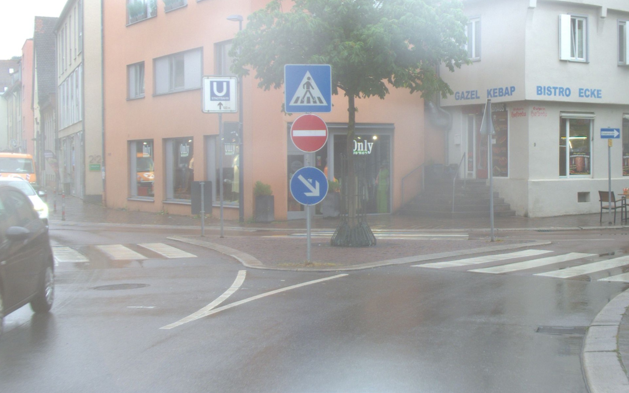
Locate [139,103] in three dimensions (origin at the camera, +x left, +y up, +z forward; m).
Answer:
(6.69, 3.55, 43.22)

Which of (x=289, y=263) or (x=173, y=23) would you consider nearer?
(x=289, y=263)

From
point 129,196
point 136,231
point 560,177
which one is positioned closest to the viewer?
point 136,231

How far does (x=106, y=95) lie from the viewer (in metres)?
50.1

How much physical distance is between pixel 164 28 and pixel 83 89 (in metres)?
19.2

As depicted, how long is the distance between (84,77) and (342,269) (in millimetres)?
41808

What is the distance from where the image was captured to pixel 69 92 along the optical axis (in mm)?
67914

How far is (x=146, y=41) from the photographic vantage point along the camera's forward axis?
42423mm

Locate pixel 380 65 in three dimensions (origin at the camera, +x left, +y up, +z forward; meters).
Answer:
(-1.25, 2.49, 21.60)

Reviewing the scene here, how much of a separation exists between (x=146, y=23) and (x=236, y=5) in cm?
855

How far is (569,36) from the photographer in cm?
3354

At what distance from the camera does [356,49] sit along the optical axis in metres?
20.4

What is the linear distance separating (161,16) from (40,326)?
30.8 metres

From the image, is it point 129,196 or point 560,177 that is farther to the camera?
point 129,196

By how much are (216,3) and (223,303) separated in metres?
24.4

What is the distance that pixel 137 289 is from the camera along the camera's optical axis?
577 inches

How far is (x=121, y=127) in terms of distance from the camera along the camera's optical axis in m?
45.3

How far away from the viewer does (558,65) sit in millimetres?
33266

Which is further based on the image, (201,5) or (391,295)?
(201,5)

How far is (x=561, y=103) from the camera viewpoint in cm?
3373

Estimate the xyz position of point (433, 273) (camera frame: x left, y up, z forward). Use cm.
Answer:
(-181, -116, 1719)

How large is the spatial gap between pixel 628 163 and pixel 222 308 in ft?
83.3

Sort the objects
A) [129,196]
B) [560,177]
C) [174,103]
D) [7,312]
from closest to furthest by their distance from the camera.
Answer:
[7,312] → [560,177] → [174,103] → [129,196]
